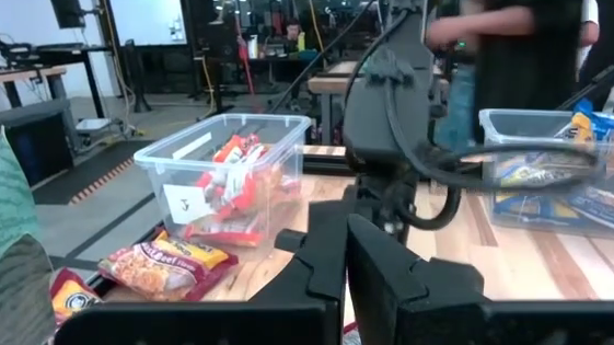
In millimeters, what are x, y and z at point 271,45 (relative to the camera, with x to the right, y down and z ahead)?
(-452, -1652, 4590)

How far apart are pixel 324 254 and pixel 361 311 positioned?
20 mm

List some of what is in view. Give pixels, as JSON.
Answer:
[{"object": "person", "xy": [528, 34]}]

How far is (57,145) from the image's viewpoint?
11.444 feet

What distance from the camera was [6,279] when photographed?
0.16 meters

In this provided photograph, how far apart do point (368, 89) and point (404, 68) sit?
34 mm

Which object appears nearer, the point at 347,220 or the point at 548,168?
the point at 347,220

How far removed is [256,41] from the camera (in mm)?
4591

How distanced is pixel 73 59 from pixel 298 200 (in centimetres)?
419.9

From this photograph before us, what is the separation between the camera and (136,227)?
249.2 centimetres

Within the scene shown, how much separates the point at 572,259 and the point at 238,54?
457.6cm

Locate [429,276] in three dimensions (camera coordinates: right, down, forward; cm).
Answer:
(2.3, 1.9, 6.6)

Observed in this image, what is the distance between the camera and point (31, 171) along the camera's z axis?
10.602 feet

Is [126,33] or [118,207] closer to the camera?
[118,207]

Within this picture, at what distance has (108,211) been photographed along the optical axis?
2.74 meters

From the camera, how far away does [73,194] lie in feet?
10.06

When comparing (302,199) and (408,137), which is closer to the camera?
(408,137)

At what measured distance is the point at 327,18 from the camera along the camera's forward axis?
461.0 centimetres
